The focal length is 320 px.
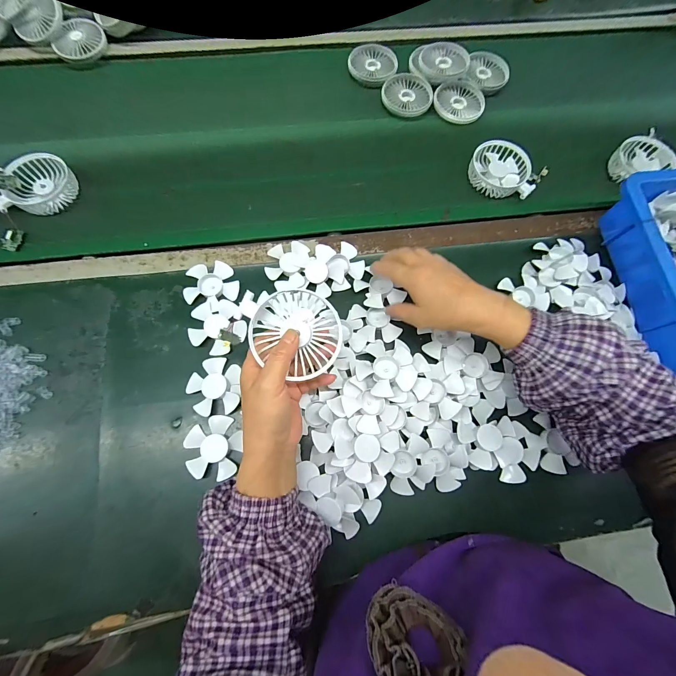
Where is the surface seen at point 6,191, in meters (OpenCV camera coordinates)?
(-0.485, -0.215, 0.467)

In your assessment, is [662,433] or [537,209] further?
[537,209]

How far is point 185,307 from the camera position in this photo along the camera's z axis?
431 mm

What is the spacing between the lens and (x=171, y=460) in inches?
15.02

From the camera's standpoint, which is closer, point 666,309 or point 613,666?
point 613,666

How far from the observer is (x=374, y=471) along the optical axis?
0.38 meters

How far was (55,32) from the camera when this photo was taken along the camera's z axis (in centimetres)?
58.2

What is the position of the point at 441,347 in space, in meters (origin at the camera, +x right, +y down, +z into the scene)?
(0.140, 0.013, 0.429)

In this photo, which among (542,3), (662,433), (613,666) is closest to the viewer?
(613,666)

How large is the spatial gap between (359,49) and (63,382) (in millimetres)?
736

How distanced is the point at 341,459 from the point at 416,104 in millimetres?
616

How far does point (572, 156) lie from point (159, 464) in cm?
77.9

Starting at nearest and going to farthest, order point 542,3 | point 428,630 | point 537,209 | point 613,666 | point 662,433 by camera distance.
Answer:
1. point 613,666
2. point 428,630
3. point 662,433
4. point 537,209
5. point 542,3

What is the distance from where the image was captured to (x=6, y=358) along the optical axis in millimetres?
404

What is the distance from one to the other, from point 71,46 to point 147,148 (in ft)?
0.96

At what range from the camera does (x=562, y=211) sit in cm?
52.3

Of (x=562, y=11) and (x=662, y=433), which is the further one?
(x=562, y=11)

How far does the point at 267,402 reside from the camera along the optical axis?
11.38 inches

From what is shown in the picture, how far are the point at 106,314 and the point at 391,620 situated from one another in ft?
1.54

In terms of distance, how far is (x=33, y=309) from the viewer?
429mm

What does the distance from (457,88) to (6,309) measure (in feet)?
2.62

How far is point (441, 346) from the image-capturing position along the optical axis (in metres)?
0.43

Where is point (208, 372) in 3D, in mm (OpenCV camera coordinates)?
(-165, 44, 405)
